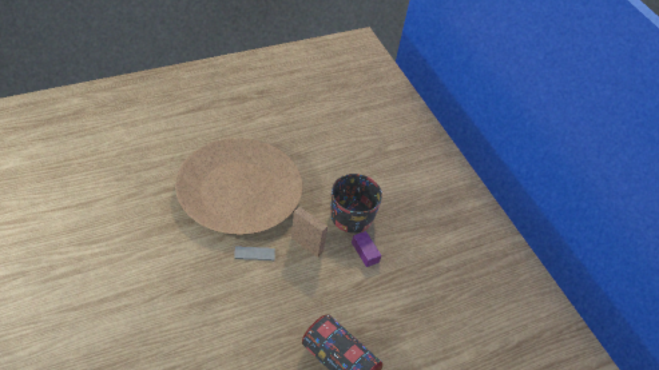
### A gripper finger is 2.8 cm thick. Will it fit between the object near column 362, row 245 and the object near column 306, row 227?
yes

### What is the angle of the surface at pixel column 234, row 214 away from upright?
88 deg

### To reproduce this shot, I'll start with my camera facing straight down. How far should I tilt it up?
41 deg

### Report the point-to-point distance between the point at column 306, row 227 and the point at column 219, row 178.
23.5 cm

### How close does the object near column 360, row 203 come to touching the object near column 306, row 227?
5.7 cm

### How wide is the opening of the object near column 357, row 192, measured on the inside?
9.0 cm

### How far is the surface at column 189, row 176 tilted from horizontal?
26 deg

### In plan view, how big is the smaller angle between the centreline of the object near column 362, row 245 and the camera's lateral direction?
63 deg

